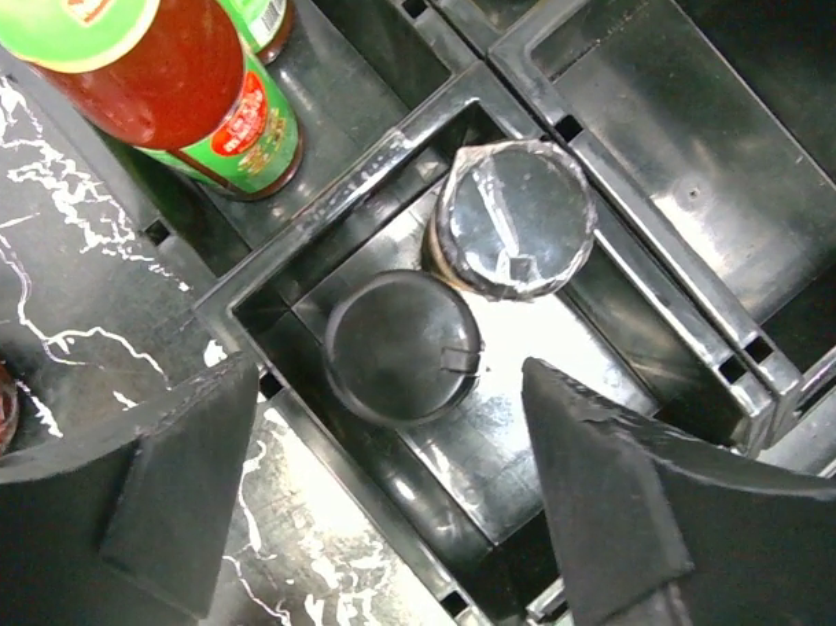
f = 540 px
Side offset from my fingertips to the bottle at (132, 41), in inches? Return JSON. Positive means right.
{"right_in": -2.3}
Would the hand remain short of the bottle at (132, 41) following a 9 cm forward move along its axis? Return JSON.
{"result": false}
